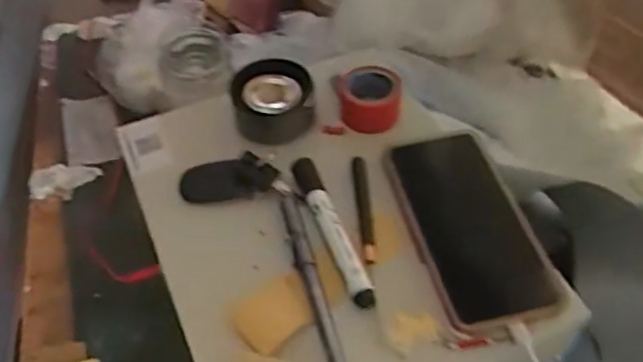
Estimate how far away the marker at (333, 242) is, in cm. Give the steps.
Opposite edges: (299, 158), (370, 307)
Physical size across the view ≈ 12.1 cm
Size in pixels = √((370 − 299)² + (307 − 158)²) = 165 px
Focal length ≈ 620 px
Distance from the camera = focal length × physical size / size in pixels = 620 × 12.1 / 165 = 45.5 cm
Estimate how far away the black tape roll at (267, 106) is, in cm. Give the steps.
Opposite edges: (271, 58), (271, 144)
Physical size across the view ≈ 7.4 cm
Size in pixels = 144 − 58 = 86 px
Distance from the camera = focal length × physical size / size in pixels = 620 × 7.4 / 86 = 53.3 cm
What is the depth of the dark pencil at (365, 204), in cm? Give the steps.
Opposite edges: (357, 156), (372, 264)
Physical size across the view ≈ 8.2 cm
Size in pixels = √((372 − 357)² + (264 − 156)²) = 109 px
Distance from the camera = focal length × physical size / size in pixels = 620 × 8.2 / 109 = 46.6 cm
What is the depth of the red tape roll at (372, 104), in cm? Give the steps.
Opposite edges: (367, 65), (368, 134)
Physical size across the view ≈ 6.0 cm
Size in pixels = √((368 − 367)² + (134 − 65)²) = 69 px
Distance from the camera = focal length × physical size / size in pixels = 620 × 6.0 / 69 = 53.9 cm
